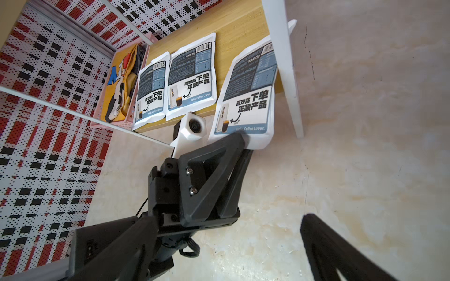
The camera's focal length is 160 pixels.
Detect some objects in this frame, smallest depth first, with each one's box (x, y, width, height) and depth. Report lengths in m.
1. pink box: [90, 33, 68, 97], 0.519 m
2. yellow cartoon bag: [101, 44, 37, 78], 0.586 m

